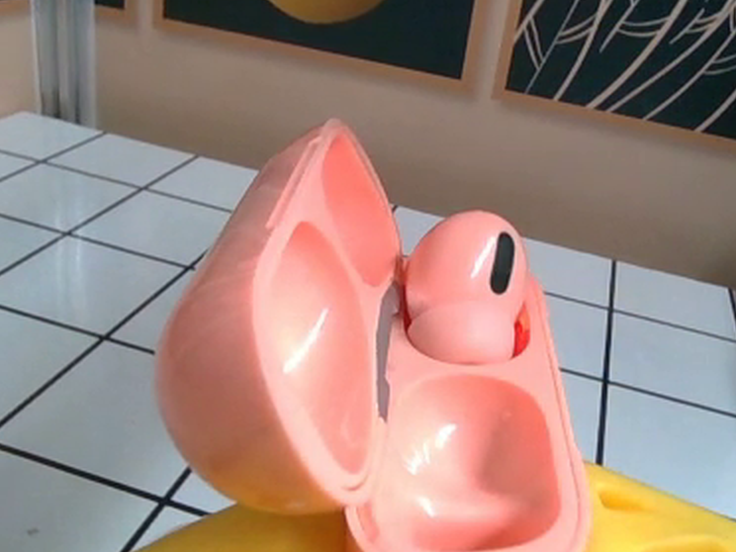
Could you figure out which of pixel <349, 372> and pixel <733, 497> is farther away? Pixel <733, 497>
If you measured from the camera, would the lid at pixel <279, 343> or pixel <578, 266> be closer? The lid at pixel <279, 343>
How much is the distance from the case at pixel <456, 499> to pixel <663, 454>? 16.6 inches
How big is the depth gap between pixel <663, 454> and pixel <432, 307>? 14.2 inches
which is deeper pixel <363, 359> or pixel <177, 206> Pixel <177, 206>
I want to know how far the lid at pixel <279, 343> is from pixel <177, 206>. 24.3 inches
